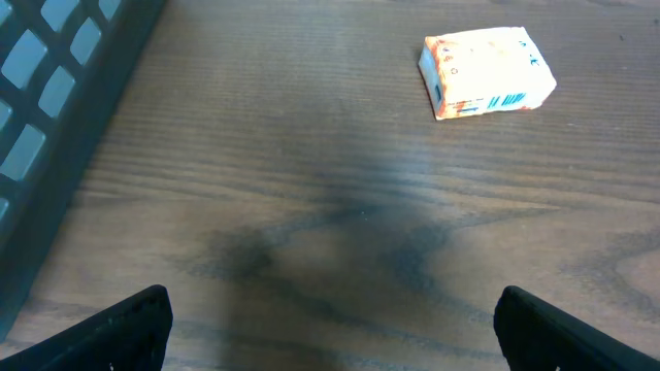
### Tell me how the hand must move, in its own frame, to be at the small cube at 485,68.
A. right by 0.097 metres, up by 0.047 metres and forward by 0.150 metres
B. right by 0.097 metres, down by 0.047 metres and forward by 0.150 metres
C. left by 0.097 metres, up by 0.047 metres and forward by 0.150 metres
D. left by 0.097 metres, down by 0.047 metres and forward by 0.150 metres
A. right by 0.097 metres, up by 0.047 metres and forward by 0.150 metres

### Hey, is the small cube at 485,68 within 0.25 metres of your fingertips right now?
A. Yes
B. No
A. Yes

